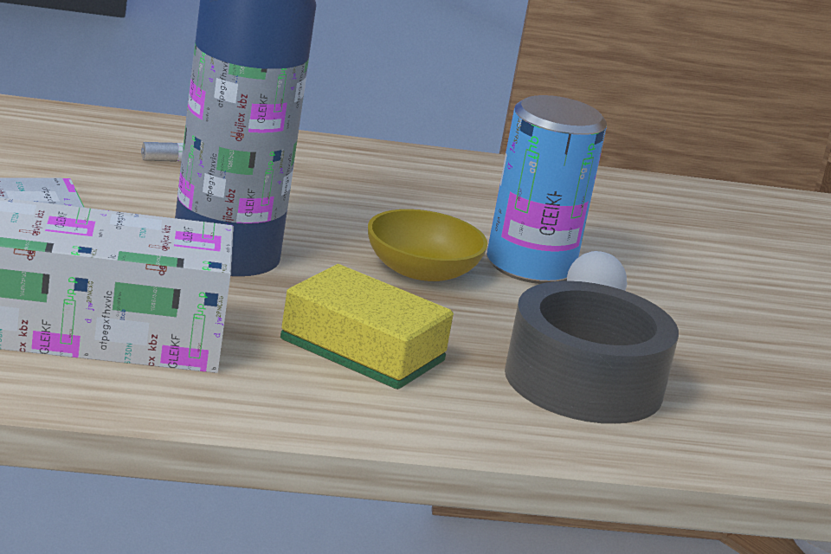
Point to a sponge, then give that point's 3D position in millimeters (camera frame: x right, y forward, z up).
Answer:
[366, 325], at (-30, 1175, -30)

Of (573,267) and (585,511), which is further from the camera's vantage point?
(573,267)

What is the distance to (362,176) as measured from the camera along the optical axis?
1.49 m

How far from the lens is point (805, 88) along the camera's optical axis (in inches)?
95.25

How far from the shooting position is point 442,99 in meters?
4.24

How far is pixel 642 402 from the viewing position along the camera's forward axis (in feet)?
3.89

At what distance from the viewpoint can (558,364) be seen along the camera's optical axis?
1.17 metres

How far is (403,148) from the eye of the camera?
1.56 metres

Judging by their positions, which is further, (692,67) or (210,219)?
(692,67)

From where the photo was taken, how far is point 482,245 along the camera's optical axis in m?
1.34

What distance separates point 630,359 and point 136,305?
303 mm

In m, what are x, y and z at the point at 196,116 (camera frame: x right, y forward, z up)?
(-0.145, 1.254, 0.106)

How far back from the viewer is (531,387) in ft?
3.90

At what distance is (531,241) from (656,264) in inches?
5.14

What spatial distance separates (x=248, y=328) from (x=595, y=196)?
41.0 cm

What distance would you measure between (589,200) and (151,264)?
1.179ft

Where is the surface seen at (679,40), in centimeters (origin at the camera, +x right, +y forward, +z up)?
(33.2, 237.6, 29.7)
